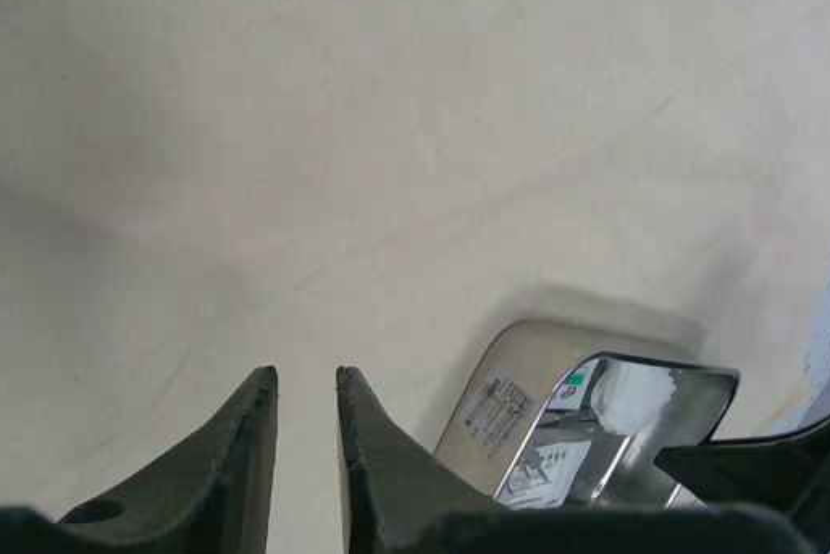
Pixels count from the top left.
Input: Give me the side offset to the cloth at pixel (162, 139), measured from the fingertips. (in metres) Reply in plain English.
Output: Something like 0.044 m to the left.
Input: Report the distance the cloth at pixel (162, 139) lies ahead of the fingertips along the gripper's heading. (in metres) Reply in plain English.
Output: 0.069 m.
